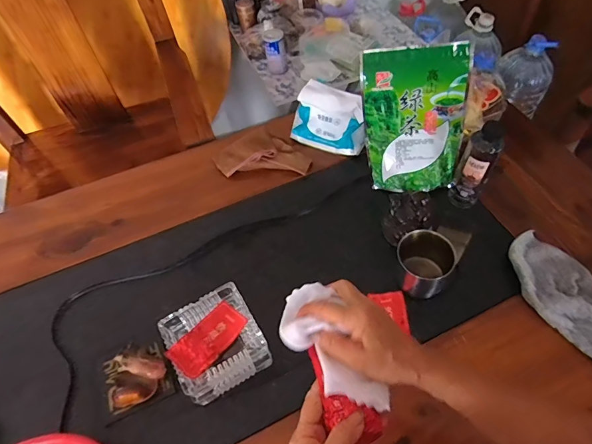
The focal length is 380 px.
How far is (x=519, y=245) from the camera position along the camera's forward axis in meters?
0.615

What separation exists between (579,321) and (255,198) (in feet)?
1.920

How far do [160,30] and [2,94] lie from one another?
64.2 centimetres

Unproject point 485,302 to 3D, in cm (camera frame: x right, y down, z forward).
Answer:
(30.2, 12.9, 58.3)

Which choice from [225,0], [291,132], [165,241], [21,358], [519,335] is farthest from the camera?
[225,0]

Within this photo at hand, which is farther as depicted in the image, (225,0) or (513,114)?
(225,0)

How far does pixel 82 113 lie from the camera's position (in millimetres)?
1343

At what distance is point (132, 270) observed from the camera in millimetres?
708

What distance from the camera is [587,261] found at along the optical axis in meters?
0.609

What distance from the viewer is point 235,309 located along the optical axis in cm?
58.7

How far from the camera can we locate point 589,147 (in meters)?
1.153

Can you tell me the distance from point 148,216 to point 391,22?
1.151 meters

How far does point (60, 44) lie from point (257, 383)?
1.195 meters

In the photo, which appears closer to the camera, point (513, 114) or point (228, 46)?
point (513, 114)

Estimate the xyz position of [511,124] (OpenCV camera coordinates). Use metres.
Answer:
(0.441, -0.200, 0.749)

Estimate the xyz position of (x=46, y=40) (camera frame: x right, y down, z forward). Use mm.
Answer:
(-732, -534, 1192)

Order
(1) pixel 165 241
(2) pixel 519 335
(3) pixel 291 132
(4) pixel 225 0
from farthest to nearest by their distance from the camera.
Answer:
(4) pixel 225 0 > (3) pixel 291 132 > (1) pixel 165 241 > (2) pixel 519 335

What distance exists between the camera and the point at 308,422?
345 millimetres

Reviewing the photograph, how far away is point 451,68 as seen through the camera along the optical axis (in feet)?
1.935

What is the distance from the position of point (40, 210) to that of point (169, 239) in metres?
0.286

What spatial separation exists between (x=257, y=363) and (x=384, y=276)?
253 millimetres

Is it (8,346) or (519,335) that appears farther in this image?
(8,346)

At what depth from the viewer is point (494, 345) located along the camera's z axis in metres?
0.540
